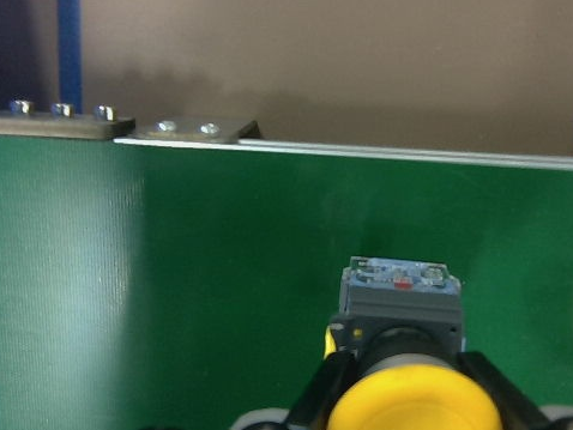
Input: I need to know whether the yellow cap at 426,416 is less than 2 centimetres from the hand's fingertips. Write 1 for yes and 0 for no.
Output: 0
